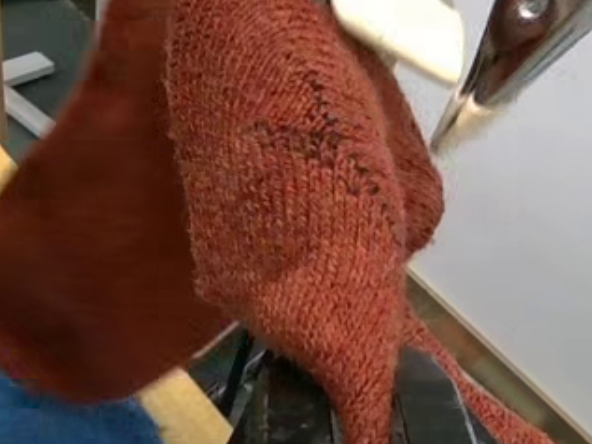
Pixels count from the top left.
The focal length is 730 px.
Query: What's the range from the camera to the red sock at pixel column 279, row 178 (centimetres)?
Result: Roughly 8.7 centimetres.
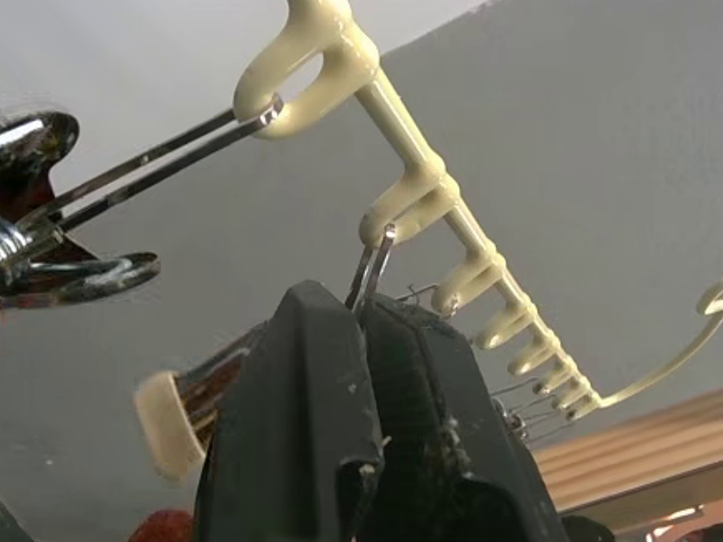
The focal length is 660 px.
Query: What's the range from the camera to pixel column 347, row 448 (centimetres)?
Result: Roughly 6.4 centimetres.
